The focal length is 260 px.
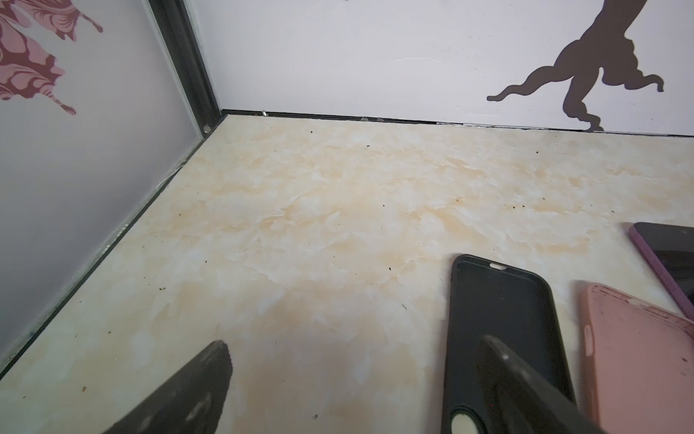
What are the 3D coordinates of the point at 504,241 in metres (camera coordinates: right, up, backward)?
(0.153, -0.022, -0.252)

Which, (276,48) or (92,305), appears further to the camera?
(276,48)

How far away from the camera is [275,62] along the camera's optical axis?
1.339ft

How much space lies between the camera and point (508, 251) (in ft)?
0.801

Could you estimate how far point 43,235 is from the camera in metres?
0.247

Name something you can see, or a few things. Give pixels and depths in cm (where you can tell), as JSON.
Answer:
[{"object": "purple-edged phone", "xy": [685, 264]}, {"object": "empty black phone case", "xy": [499, 308], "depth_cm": 20.1}, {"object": "pink phone case", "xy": [640, 348], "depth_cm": 18.5}]

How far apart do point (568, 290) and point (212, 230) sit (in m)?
0.321

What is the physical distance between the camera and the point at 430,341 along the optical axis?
0.189m

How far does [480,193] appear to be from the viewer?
0.976ft

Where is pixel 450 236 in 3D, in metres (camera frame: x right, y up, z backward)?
(0.102, -0.017, -0.256)

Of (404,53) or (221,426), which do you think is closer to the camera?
(221,426)

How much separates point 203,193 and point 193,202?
0.014 metres

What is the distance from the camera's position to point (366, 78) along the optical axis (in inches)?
16.04

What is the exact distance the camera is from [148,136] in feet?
1.138

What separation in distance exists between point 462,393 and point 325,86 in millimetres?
409

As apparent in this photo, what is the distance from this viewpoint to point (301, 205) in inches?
11.03

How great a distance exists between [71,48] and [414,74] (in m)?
0.403

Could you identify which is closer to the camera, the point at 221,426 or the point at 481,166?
the point at 221,426
